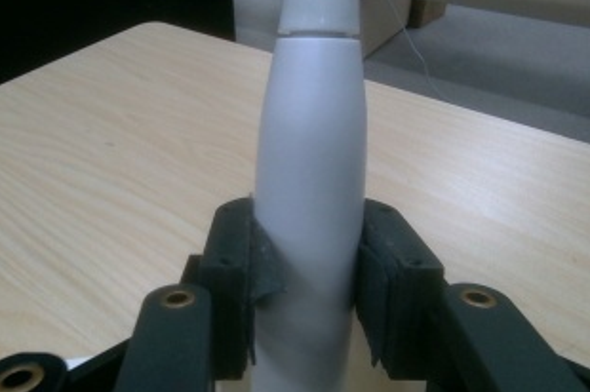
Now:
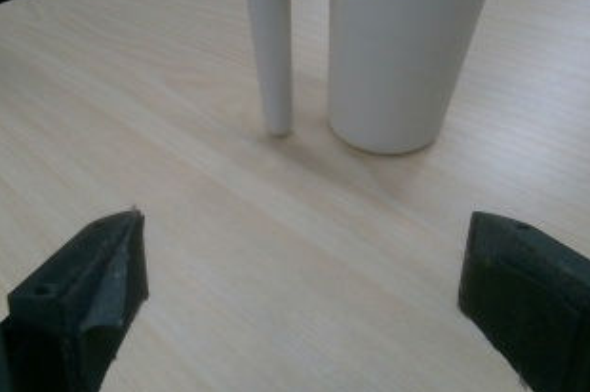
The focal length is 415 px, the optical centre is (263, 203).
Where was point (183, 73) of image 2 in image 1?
[20, 328]
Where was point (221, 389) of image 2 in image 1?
out of view
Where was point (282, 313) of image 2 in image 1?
out of view
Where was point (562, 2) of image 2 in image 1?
[536, 177]
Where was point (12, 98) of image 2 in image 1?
out of view
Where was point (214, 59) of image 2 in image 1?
[70, 296]
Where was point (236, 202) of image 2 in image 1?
out of view
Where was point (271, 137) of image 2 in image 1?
out of view
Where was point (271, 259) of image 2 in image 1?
out of view
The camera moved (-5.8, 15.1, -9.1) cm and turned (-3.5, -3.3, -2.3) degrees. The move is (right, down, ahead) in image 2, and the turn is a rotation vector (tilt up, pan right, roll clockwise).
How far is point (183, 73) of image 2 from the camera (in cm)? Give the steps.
Same point in image 1: (20, 328)
Lens distortion: small
With the camera's turn undone = (20, 328) rotated by (3.5, 3.3, 2.3) degrees = (50, 289)
Parallax in y = 289 - 73 = 216 px
Pixels from centre = 289 - 203 = 86 px
Depth = (focal length · move down - pixels from centre · move ahead) / parallax = (415 · 15.1 - 86 · (-9.1)) / 216 = (6266.5 - (-782.6)) / 216 = 7049.1 / 216 = 32.6 cm
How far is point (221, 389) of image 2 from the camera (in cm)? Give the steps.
Same point in image 1: out of view, so can't triangulate
Estimated depth ≈ 16.3 cm
